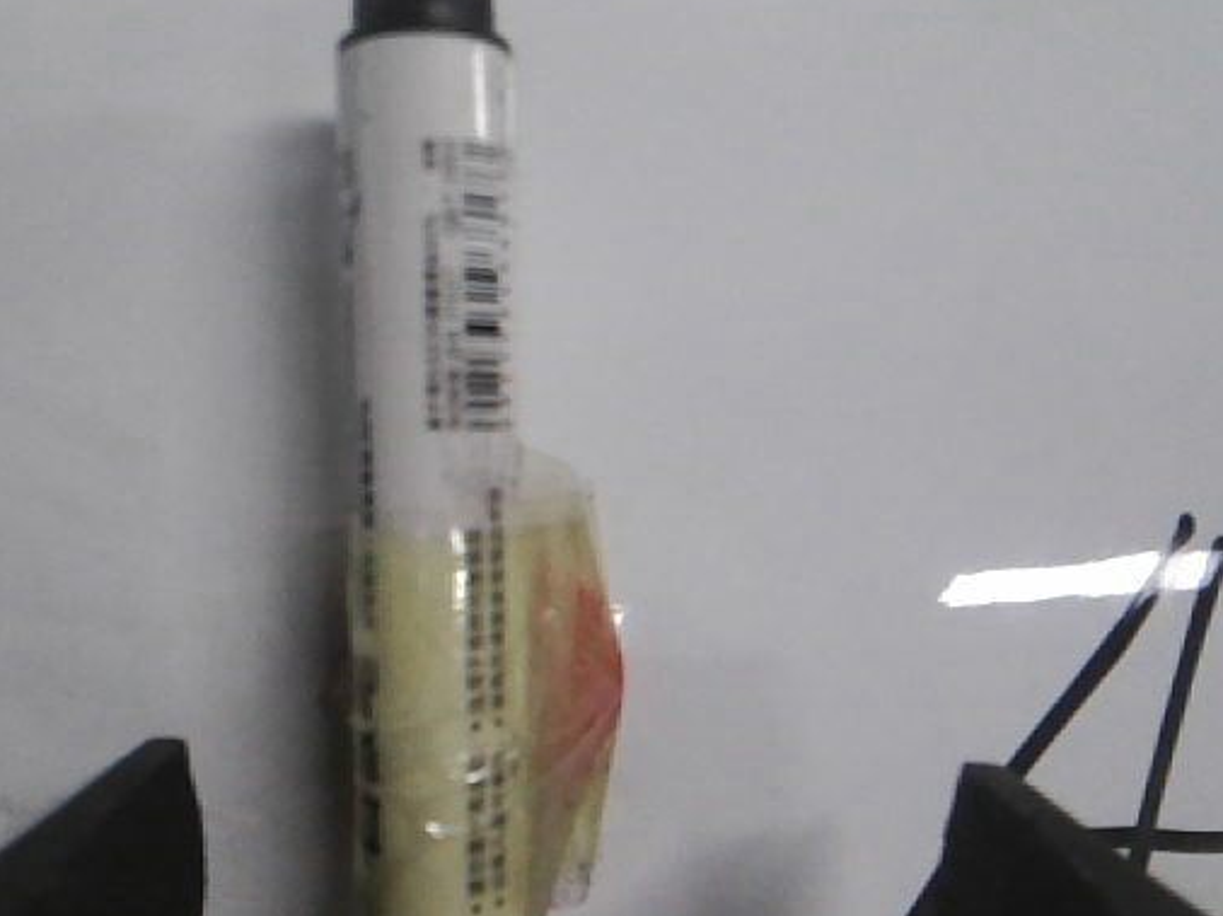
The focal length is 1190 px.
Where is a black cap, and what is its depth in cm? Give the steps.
Location: (380, 15)
Edges: (354, 7), (492, 9)
Size in pixels = √((492 - 354)² + (9 - 7)²) = 138 px
True size ≈ 1.2 cm
Distance from the camera = focal length × true size / size in pixels = 1190 × 1.2 / 138 = 10.3 cm
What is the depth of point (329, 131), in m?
0.108
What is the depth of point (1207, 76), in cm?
13.1
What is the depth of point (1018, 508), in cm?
13.0
